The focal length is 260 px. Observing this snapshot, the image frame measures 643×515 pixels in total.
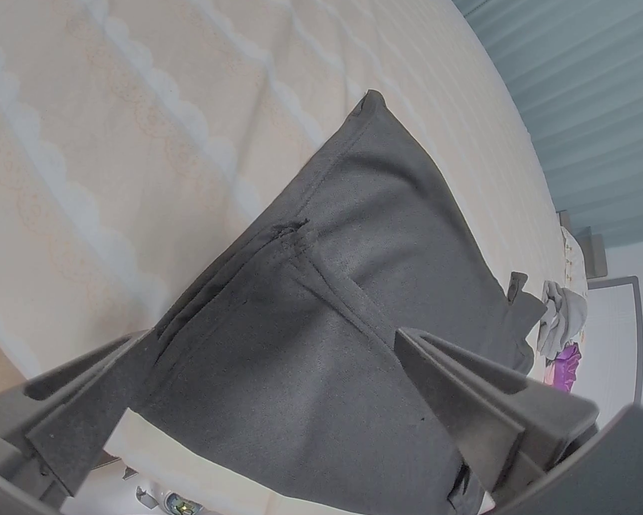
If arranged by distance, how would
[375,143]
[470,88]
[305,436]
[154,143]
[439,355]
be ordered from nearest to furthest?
[439,355], [154,143], [305,436], [375,143], [470,88]

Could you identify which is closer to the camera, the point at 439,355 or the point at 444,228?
the point at 439,355

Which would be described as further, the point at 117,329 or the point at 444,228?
the point at 444,228

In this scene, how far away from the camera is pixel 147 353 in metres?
0.083

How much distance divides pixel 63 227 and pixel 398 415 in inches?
10.37

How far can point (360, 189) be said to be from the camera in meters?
0.193

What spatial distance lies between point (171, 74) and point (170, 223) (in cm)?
9.5

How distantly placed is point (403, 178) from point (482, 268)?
184mm

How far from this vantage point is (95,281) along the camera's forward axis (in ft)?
0.309

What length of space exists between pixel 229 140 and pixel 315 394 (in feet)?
0.540

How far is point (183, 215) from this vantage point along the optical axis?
0.121 m

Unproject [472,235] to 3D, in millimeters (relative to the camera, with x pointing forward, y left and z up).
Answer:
(299, -184, 21)

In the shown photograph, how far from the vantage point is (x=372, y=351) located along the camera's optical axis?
0.188 m

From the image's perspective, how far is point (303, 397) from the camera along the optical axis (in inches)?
6.03

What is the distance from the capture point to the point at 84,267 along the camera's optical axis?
9.1 centimetres

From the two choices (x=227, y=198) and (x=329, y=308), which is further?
(x=329, y=308)

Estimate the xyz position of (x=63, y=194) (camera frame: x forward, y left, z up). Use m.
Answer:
(0.083, 0.122, 0.025)

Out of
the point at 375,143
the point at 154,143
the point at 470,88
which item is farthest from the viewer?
the point at 470,88

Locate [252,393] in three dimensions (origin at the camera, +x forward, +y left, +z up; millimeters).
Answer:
(135, 36, -76)

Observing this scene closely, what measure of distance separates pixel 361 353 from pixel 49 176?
0.701 ft

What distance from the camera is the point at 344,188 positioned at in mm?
184

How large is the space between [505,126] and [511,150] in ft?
0.293

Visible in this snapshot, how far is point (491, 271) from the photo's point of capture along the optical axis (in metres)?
0.336
